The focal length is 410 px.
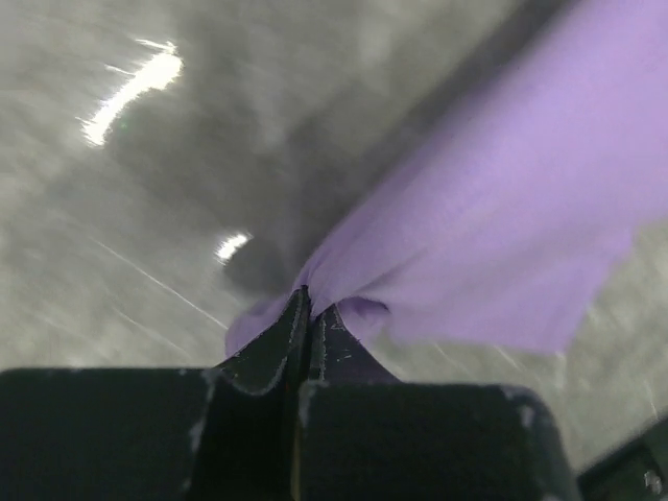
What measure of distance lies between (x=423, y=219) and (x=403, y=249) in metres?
0.01

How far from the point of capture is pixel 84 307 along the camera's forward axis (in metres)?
0.17

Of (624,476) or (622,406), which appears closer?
(622,406)

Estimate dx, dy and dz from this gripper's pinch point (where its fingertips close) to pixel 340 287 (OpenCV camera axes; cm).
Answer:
(0.9, -0.5, 0.7)

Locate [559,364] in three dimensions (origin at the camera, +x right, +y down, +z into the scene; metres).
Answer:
(0.151, 0.074, 0.269)

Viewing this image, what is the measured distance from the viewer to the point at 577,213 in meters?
0.20

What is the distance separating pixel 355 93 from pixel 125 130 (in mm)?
86

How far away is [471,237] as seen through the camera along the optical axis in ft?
0.59

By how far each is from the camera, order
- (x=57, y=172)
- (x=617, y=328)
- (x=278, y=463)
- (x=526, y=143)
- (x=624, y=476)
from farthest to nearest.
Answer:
(x=624, y=476)
(x=617, y=328)
(x=526, y=143)
(x=57, y=172)
(x=278, y=463)

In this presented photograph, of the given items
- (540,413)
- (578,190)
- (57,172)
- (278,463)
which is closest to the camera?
(540,413)

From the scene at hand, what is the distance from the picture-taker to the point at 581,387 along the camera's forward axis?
28.7 centimetres

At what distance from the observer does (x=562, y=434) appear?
308mm

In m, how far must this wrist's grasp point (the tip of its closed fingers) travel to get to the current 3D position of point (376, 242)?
0.04

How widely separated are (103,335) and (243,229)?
7.9 centimetres

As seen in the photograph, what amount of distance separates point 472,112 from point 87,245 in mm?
163

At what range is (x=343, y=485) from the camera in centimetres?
2.9

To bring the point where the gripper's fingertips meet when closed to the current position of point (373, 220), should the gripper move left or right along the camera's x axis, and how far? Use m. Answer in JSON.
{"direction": "right", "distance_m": 0.022}

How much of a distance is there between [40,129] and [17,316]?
79 millimetres

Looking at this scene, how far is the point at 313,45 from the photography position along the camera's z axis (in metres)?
0.15

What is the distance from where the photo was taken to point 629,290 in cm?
25.3

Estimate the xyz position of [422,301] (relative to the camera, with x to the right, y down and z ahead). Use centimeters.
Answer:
(4.4, 2.3, 20.0)

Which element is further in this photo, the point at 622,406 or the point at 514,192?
the point at 622,406

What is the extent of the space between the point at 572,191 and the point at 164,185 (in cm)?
18.1

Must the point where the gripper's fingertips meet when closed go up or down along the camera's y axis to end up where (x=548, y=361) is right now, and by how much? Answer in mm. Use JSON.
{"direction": "down", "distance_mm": 53}

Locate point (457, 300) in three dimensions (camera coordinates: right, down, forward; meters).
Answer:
(0.065, 0.024, 0.211)

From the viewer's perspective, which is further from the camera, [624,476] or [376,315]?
[624,476]

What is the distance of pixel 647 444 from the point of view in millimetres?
346
